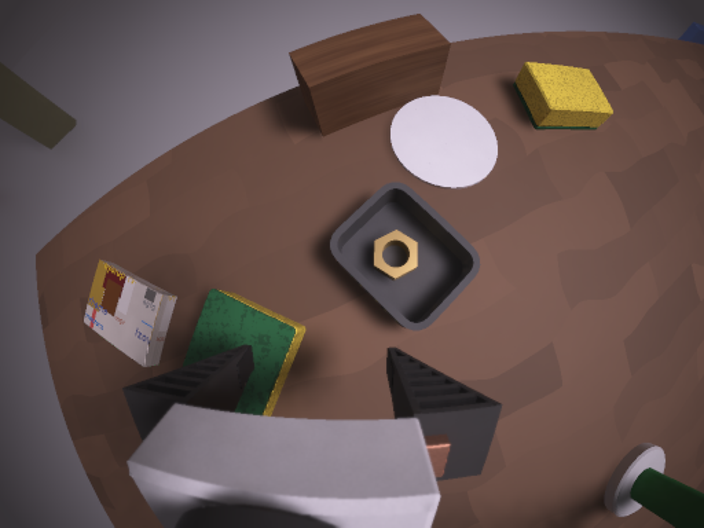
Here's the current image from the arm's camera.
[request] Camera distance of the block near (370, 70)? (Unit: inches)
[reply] about 8.2 in
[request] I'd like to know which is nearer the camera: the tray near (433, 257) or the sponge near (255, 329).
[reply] the sponge
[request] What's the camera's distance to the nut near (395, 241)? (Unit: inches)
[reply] about 9.1 in
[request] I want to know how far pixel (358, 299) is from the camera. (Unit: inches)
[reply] about 9.6 in
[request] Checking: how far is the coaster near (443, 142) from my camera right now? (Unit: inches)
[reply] about 10.1 in
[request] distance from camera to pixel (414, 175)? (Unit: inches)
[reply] about 10.0 in
